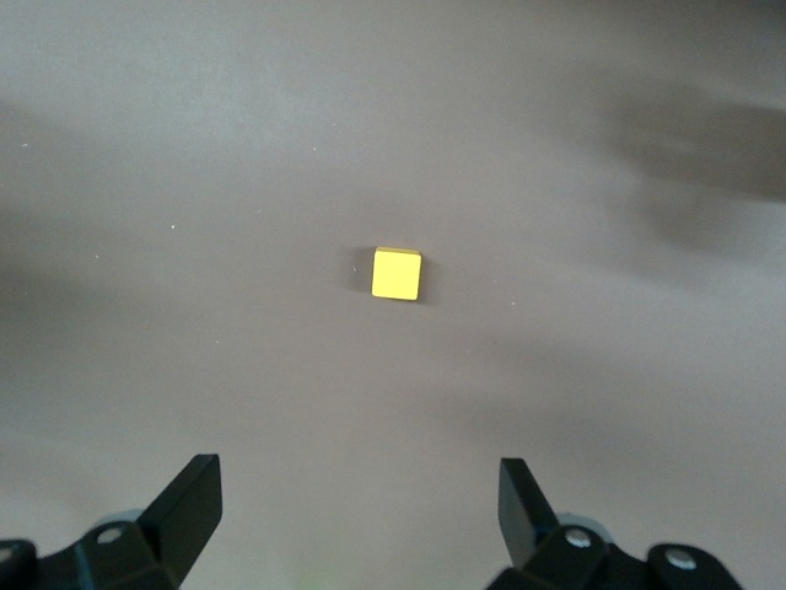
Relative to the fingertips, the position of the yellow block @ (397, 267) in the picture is higher.
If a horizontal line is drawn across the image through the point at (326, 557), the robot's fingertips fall above it.
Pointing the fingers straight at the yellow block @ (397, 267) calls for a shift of 0.016 m to the right and 0.050 m up.
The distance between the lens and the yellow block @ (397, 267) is 0.529 m.
